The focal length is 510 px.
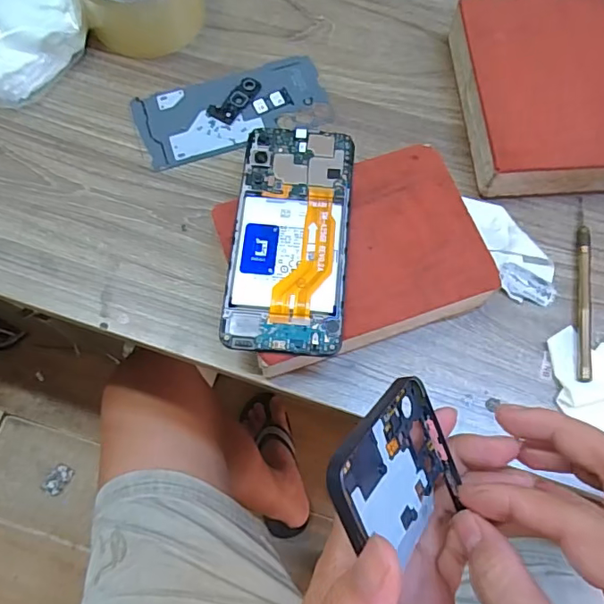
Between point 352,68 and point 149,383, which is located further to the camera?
point 149,383

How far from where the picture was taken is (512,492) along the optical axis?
0.736 feet

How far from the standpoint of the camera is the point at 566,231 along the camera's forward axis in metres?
0.38

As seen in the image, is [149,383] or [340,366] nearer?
[340,366]

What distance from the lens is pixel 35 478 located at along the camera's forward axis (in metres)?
1.01

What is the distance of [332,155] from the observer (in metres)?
0.34

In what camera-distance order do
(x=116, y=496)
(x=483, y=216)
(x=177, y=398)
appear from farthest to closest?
(x=177, y=398)
(x=116, y=496)
(x=483, y=216)

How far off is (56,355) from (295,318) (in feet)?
3.10

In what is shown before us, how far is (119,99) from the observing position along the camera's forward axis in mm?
414

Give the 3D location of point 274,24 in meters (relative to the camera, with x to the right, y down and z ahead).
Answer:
(-0.024, -0.240, 0.443)

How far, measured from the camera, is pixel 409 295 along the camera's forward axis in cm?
31.9

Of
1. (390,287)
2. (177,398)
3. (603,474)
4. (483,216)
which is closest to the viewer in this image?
(603,474)

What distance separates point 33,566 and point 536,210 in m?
1.06

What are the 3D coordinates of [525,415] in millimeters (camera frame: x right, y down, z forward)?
(106, 54, 242)

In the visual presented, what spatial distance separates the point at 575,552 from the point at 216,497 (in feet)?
1.28

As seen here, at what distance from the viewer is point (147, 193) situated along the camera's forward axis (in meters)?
0.39

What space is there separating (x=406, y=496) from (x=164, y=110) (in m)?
0.34

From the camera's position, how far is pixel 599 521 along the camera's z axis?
19.9 cm

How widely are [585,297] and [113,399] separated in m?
0.47

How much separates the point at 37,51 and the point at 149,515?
414mm

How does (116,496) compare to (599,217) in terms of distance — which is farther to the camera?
(116,496)

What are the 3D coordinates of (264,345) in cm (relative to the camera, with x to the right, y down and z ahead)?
(-2.3, 2.6, 30.4)

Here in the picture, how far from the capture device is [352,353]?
0.35m
